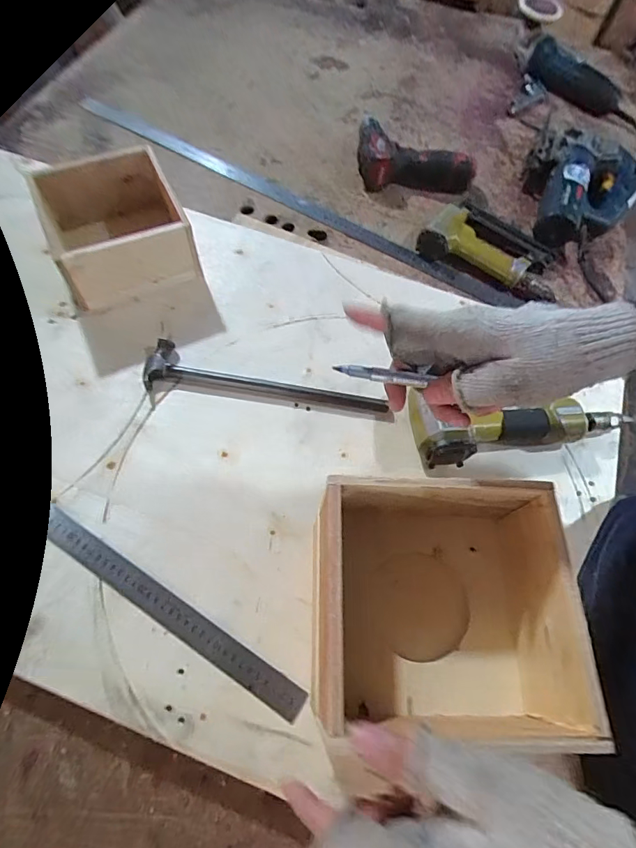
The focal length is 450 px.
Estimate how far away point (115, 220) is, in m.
0.58
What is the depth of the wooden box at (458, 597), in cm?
33.1
